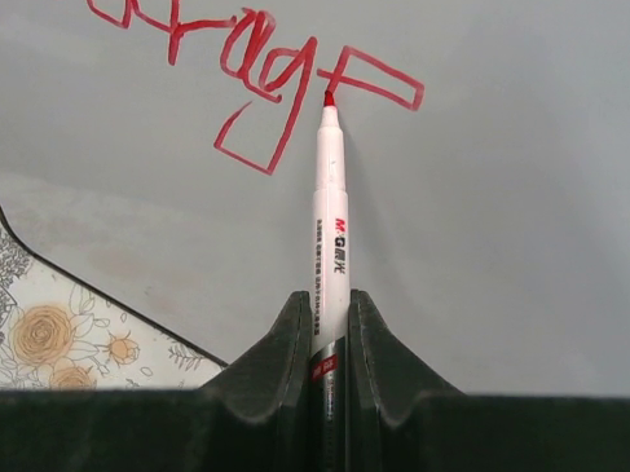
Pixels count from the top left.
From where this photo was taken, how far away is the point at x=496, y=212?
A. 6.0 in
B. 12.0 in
A.

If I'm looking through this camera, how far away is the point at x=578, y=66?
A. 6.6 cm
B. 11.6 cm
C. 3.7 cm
B.

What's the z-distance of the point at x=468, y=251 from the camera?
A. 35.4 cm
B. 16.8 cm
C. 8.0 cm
B.

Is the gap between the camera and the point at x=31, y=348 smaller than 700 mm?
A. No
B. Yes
B.

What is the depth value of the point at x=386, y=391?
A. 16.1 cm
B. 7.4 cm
B.

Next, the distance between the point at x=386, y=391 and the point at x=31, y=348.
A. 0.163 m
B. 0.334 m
B.

